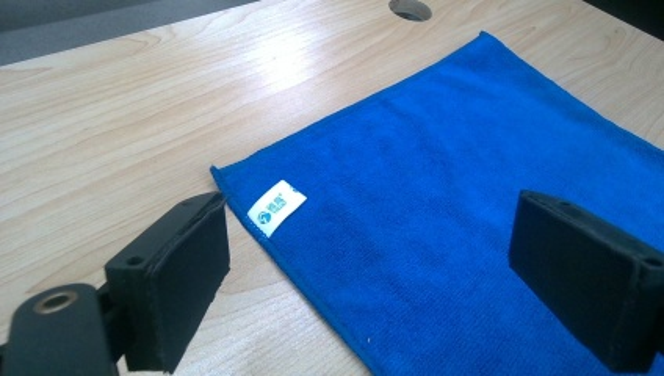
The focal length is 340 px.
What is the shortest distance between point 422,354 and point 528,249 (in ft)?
0.348

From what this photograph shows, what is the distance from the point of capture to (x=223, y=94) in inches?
10.18

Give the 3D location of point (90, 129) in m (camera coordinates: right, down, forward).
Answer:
(-0.161, -0.039, 0.223)

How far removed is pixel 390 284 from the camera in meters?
0.189

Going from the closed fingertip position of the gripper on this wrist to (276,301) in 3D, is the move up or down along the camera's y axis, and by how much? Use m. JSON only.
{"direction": "down", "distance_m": 0.052}

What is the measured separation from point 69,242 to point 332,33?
269 mm

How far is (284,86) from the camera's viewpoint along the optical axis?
27.3cm

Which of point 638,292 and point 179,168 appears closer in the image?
point 638,292

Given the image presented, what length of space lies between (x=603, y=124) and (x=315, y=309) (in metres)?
0.299

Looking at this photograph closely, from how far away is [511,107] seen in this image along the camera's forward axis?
29.6 centimetres

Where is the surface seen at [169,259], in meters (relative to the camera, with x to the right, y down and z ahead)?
(-0.032, 0.014, 0.066)

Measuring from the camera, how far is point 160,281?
2.49 inches

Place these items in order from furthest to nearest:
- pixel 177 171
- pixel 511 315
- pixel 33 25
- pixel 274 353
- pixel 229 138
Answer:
pixel 33 25 > pixel 229 138 > pixel 177 171 > pixel 511 315 > pixel 274 353

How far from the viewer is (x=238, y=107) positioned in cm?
25.3

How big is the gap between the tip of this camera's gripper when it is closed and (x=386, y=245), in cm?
9.5

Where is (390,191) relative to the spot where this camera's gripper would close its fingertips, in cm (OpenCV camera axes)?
(2.9, -0.5, 11.2)

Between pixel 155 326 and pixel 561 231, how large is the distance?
0.290ft

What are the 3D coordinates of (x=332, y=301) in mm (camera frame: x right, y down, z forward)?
(0, 60, 179)

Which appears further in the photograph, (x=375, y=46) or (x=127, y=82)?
(x=375, y=46)

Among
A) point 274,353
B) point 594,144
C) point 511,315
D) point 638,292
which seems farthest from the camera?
point 594,144

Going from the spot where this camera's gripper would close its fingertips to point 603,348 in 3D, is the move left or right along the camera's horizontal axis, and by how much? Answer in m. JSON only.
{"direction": "right", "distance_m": 0.044}

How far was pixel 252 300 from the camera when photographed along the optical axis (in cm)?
17.6

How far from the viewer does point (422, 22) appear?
0.362 metres

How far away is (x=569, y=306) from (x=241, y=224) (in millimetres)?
163

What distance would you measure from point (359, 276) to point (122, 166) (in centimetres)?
16.0

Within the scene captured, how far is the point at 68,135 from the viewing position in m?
0.218
